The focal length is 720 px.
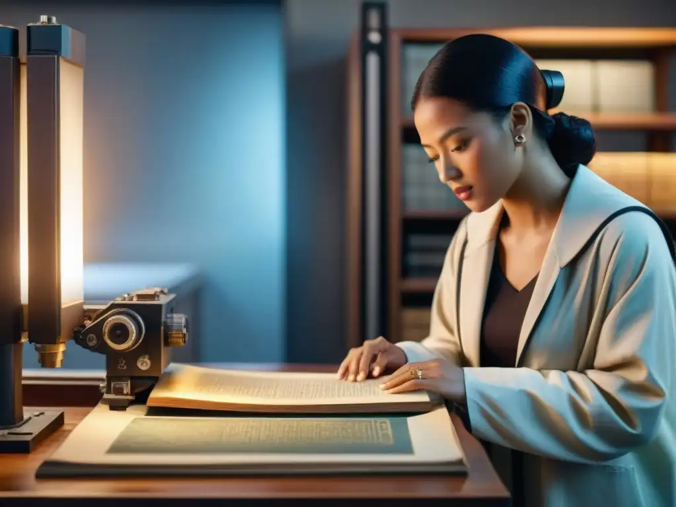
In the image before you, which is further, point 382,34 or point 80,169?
point 382,34

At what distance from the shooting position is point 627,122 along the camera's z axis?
9.17 ft

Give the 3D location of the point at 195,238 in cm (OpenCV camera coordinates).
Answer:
(-65, -7, 329)

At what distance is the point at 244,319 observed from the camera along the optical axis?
3.35 metres

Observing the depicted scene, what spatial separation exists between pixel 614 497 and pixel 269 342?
243 centimetres

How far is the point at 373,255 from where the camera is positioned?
276cm

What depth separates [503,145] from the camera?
106cm

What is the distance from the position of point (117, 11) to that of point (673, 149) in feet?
8.13

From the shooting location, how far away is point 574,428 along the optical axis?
916 millimetres

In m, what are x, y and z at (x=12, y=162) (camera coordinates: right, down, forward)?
(-0.38, -0.11, 0.84)

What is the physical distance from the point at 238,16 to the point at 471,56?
2403mm

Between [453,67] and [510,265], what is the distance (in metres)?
0.39

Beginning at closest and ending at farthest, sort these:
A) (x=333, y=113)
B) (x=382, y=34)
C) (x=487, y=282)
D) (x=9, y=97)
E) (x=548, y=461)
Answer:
(x=9, y=97) < (x=548, y=461) < (x=487, y=282) < (x=382, y=34) < (x=333, y=113)

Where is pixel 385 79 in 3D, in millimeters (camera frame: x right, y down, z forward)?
(180, -662, 2740)

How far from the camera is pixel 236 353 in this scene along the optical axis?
3.37 metres

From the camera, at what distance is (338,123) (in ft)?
10.6

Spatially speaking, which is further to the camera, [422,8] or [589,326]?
[422,8]

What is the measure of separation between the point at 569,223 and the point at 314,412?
49 cm

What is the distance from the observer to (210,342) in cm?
338

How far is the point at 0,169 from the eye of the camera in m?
0.84

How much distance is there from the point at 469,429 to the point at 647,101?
83.9 inches

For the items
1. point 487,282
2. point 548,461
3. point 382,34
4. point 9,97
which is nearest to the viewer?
point 9,97
